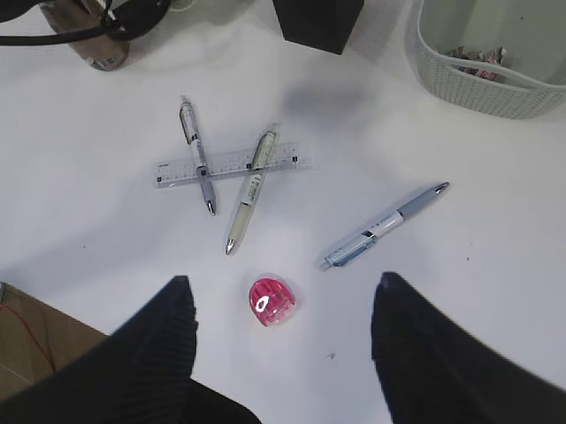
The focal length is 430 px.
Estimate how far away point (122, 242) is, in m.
0.472
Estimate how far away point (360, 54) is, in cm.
48.0
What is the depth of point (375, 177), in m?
0.437
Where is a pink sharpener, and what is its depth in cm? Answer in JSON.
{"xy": [270, 303], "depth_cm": 40.4}
